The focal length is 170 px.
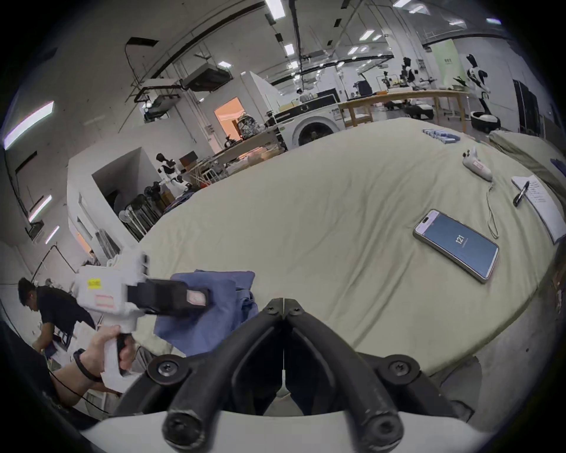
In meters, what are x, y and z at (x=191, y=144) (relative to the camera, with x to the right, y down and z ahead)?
(-3.549, -3.171, 5.395)

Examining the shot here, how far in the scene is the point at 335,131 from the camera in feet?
4.451

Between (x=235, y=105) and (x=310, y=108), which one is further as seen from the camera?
(x=235, y=105)

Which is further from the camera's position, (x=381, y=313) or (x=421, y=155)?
(x=421, y=155)

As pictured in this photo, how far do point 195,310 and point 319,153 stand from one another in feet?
2.472

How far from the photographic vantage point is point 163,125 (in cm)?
424.5

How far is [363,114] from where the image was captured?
203.1 centimetres

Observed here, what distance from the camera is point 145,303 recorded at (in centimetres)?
15.3

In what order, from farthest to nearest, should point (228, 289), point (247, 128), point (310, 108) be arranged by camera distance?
point (247, 128) > point (310, 108) > point (228, 289)

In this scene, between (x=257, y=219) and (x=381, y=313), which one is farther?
(x=257, y=219)

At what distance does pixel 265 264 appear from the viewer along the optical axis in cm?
32.1

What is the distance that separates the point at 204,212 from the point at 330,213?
1.952 feet

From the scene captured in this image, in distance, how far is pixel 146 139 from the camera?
3.674 meters

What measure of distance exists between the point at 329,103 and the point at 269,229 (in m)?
1.415

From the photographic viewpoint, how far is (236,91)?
4752 millimetres

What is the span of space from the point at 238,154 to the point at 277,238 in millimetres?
1640

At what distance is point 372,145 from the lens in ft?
1.836

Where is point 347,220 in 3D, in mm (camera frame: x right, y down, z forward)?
(128, -12, 316)

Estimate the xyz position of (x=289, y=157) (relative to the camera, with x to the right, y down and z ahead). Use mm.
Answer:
(38, -383, 881)

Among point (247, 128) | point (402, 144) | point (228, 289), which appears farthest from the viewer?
point (247, 128)

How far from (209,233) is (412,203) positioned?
1.876 feet

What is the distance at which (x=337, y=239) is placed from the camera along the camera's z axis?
291 millimetres

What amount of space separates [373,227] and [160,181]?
572.1 cm
